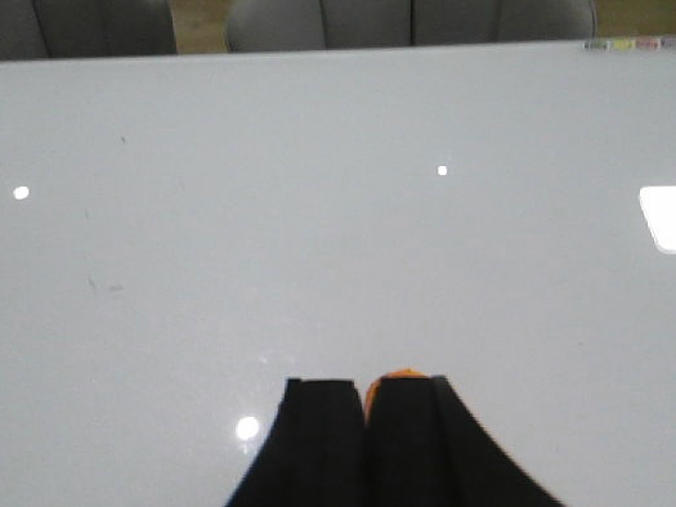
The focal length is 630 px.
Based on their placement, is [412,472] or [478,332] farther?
[478,332]

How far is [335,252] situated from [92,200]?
240 millimetres

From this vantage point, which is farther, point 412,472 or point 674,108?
point 674,108

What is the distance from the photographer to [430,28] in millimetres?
893

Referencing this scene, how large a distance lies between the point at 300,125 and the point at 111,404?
34.6 centimetres

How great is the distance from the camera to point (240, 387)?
0.432m

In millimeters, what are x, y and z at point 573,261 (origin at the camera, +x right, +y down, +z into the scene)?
(184, 7, 492)

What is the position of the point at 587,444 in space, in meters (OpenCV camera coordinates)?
(0.152, 0.116, 0.383)

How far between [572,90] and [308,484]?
2.209 ft

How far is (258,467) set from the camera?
0.090 metres

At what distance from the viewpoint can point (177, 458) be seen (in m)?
0.398

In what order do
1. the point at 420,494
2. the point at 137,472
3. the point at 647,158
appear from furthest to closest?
the point at 647,158 > the point at 137,472 > the point at 420,494

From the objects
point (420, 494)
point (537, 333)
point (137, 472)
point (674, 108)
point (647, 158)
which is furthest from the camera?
point (674, 108)

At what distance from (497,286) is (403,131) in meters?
0.225

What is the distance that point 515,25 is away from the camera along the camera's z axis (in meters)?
0.832

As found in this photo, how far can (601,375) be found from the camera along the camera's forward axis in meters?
0.418

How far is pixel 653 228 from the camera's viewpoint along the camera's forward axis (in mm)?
513

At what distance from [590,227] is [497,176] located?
0.097m

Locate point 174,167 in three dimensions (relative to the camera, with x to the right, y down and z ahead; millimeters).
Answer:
(-158, -83, 621)

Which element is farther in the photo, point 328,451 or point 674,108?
point 674,108

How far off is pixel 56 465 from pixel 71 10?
0.850m

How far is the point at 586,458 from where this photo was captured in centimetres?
37.7

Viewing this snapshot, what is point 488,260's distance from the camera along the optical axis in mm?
500
